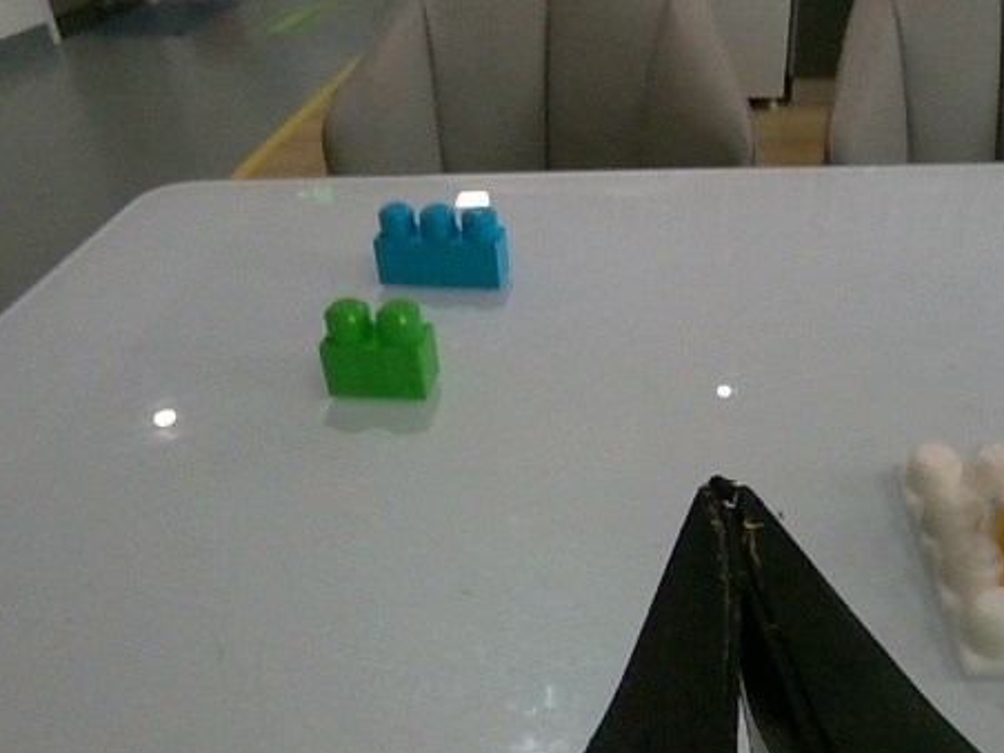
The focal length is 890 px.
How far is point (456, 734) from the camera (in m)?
0.355
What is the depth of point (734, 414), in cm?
54.1
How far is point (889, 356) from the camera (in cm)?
59.4
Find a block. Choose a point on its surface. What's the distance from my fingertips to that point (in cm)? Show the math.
Where the fingertips would meet: pixel (699, 483), depth ≈ 10.2 cm
Block: pixel (427, 252), depth ≈ 66.3 cm
Forward = object depth − fingertip depth = 66.3 − 10.2 = 56.1 cm
Right of the fingertips ≈ -15.4 cm
Down from the fingertips ≈ -5.5 cm
Straight-line distance = √(forward² + right² + down²) = √(56.1² + (-15.4)² + (-5.5)²) = 58.4 cm
